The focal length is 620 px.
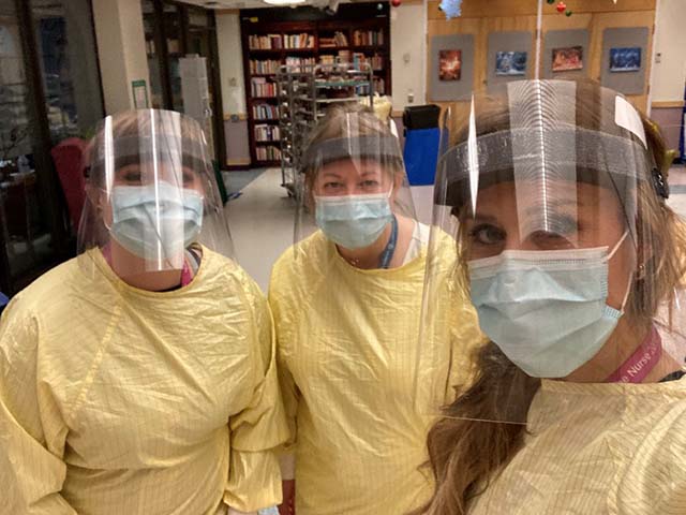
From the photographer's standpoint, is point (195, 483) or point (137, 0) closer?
point (195, 483)

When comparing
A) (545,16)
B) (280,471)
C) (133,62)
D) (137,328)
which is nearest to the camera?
(137,328)

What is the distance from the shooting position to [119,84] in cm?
626

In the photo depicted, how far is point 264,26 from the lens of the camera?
10.9 m

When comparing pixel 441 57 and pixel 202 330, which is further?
pixel 441 57

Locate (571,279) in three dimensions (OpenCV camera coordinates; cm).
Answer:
(31, 3, 83)

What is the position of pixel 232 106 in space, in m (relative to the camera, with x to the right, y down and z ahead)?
(-2.01, -2.73, 11.27)

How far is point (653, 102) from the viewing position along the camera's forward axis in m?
10.4

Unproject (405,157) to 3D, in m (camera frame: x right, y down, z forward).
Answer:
(0.19, -0.30, 1.88)

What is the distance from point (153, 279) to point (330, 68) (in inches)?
250

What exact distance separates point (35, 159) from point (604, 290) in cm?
539

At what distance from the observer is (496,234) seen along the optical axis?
2.90ft

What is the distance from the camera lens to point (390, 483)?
150 centimetres

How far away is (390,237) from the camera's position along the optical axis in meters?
1.61

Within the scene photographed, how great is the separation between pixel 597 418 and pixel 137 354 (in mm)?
916

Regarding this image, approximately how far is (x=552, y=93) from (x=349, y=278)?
2.64ft

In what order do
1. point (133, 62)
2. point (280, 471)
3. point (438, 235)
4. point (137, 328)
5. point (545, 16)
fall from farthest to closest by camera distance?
1. point (545, 16)
2. point (133, 62)
3. point (280, 471)
4. point (137, 328)
5. point (438, 235)

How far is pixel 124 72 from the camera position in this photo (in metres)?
6.25

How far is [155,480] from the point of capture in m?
1.35

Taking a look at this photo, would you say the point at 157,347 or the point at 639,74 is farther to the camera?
the point at 639,74

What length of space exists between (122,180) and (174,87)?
25.8 ft

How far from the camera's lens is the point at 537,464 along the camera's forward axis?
0.86m

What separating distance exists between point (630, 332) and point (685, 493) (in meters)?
0.25
